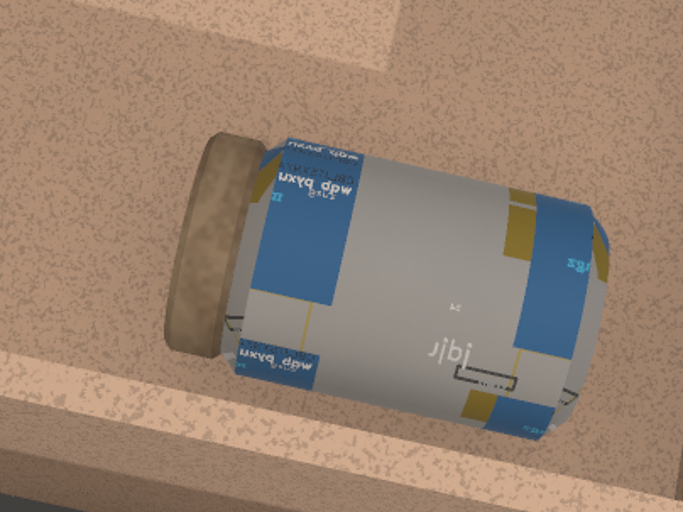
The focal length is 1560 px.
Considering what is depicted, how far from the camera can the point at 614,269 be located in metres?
0.457

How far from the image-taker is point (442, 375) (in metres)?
0.392

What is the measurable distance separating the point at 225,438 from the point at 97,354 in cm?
17.8

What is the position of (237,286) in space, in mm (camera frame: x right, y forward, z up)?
(-26, 389, -8)

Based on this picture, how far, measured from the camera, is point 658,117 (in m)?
0.471

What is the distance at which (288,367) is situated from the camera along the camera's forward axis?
39.8 cm

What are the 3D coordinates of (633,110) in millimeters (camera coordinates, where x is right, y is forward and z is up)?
(88, 471, 44)

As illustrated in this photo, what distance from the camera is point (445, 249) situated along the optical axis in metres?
0.387

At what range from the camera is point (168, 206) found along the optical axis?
17.82 inches

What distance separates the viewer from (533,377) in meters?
0.389

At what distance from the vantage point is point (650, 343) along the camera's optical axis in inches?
17.78

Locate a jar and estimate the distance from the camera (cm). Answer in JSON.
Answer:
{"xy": [389, 284], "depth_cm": 38.5}
